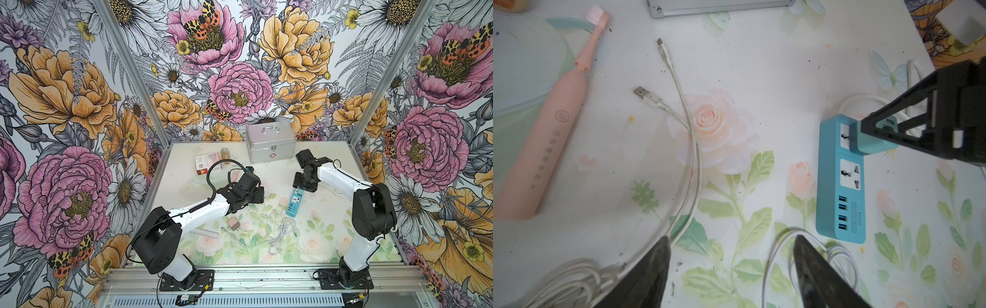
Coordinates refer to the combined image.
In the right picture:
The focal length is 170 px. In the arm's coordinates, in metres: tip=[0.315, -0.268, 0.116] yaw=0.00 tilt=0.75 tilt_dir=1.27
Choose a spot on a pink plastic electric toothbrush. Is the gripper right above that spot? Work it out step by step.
Pink plastic electric toothbrush: at (546, 138)
Spot straight below the gripper: (708, 219)
Offset right in the image ≈ -0.154 m
Offset up in the image ≈ 0.074 m
Image right, in the arm's axes = (cos(yaw), sin(yaw)) = (cos(0.00), sin(0.00)) = (1.000, 0.000)
Image up, in the arm's axes = (-sin(yaw), cos(yaw)) = (0.000, 1.000)
Move = offset right · image right + offset up · image up = -0.154 · (1.000, 0.000) + 0.074 · (0.000, 1.000) = (-0.154, 0.074) m
Target = tip + move = (0.315, -0.268) + (-0.154, 0.074) = (0.161, -0.194) m
Distance to move = √((-0.154)² + 0.074²) = 0.171 m
Lined up (within 0.02 m)? 0.171 ≥ 0.02, so no
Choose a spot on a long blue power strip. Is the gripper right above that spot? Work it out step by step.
Long blue power strip: at (836, 213)
Spot straight below the gripper: (708, 219)
Offset right in the image ≈ 0.155 m
Offset up in the image ≈ 0.004 m
Image right, in the arm's axes = (cos(yaw), sin(yaw)) = (cos(0.00), sin(0.00)) = (1.000, 0.000)
Image up, in the arm's axes = (-sin(yaw), cos(yaw)) = (0.000, 1.000)
Move = offset right · image right + offset up · image up = 0.155 · (1.000, 0.000) + 0.004 · (0.000, 1.000) = (0.155, 0.004) m
Target = tip + move = (0.315, -0.268) + (0.155, 0.004) = (0.470, -0.264) m
Distance to move = √(0.155² + 0.004²) = 0.155 m
Lined up (within 0.02 m)? 0.155 ≥ 0.02, so no
